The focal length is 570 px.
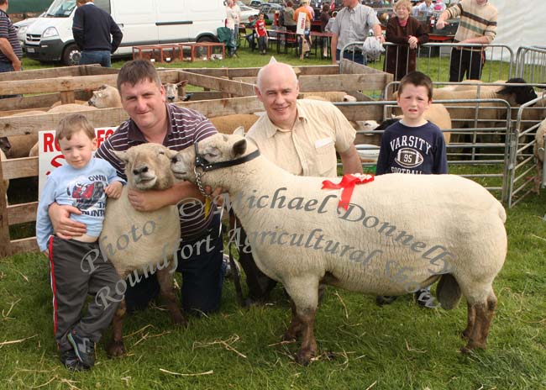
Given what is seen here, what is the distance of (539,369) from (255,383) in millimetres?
1573

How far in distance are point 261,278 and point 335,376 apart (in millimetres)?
1047

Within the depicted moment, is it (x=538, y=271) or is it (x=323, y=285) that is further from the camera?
(x=538, y=271)

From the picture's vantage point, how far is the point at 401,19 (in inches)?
342

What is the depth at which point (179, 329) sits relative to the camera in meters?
3.75

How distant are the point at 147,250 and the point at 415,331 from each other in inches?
69.0

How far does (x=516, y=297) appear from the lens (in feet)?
13.3

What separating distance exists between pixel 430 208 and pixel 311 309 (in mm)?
850

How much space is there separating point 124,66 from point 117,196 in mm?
800

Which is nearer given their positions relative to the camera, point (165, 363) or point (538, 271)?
point (165, 363)

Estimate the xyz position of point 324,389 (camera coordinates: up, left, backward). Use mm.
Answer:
(-1052, -280, -3078)

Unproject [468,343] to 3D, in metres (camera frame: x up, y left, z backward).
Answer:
(-0.86, -1.14, -3.31)

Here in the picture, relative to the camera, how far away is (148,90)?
3.38 m

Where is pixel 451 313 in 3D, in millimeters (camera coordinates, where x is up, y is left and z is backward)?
(-798, -1199, -3820)

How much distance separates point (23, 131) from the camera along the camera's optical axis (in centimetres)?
496

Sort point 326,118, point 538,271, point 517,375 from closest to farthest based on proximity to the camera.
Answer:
point 517,375
point 326,118
point 538,271

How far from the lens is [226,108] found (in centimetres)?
553

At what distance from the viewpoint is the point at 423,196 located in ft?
9.65

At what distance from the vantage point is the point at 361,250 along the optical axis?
3.01m

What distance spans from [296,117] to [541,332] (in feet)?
6.69

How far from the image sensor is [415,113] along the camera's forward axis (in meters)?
3.75

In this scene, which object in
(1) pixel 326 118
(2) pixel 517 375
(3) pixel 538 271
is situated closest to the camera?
(2) pixel 517 375
